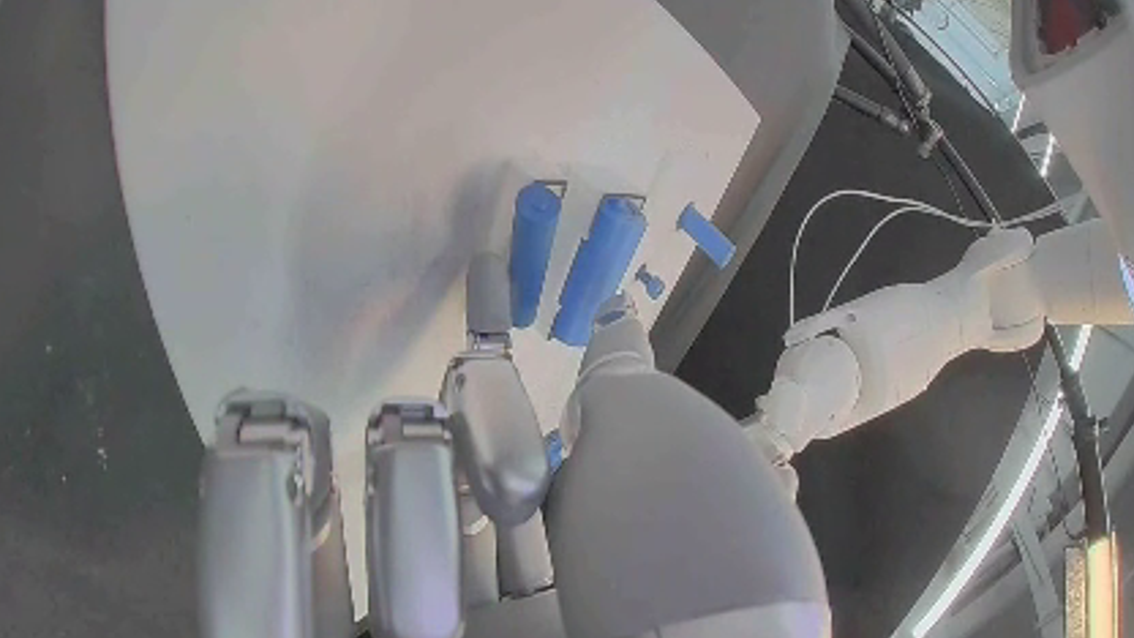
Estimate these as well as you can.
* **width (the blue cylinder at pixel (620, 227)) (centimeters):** 2.3
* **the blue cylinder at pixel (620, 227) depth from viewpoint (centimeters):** 14.8
